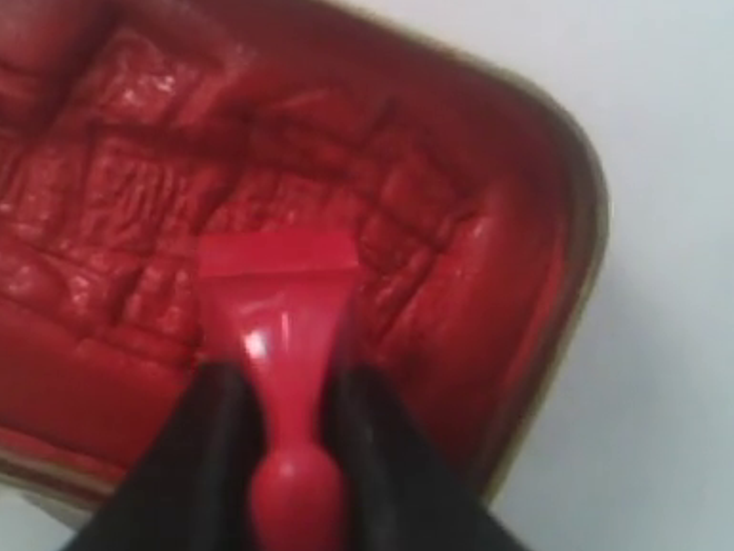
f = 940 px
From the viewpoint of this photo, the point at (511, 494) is 0.168 meters away.
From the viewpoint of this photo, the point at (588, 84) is 0.157 meters away.
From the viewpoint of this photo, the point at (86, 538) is 0.081 meters away.
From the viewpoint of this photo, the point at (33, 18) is 0.130 meters away.
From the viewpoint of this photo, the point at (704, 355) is 0.170 meters away.
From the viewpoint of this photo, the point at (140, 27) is 0.134 meters away.
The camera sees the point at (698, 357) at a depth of 0.170 meters.
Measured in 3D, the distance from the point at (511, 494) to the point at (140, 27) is 0.100 meters.
